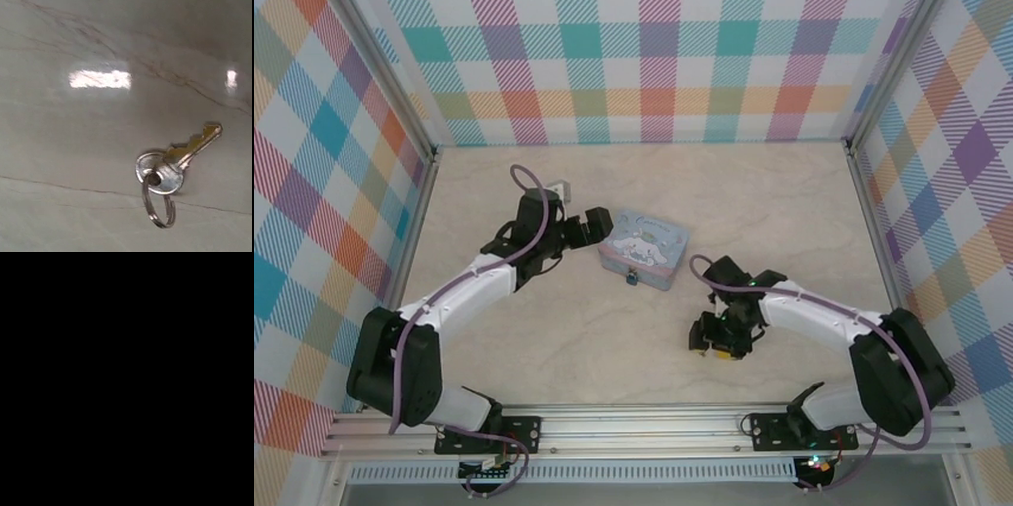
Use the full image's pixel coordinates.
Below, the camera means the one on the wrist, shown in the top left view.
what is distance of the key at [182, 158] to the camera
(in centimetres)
10.0 centimetres

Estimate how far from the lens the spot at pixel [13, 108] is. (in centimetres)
11.5 centimetres

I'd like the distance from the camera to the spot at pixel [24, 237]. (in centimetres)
15.2 centimetres

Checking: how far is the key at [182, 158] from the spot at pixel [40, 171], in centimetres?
5.0 centimetres

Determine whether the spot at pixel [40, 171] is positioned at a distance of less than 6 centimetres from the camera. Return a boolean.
False

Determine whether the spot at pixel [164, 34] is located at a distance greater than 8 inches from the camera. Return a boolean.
False

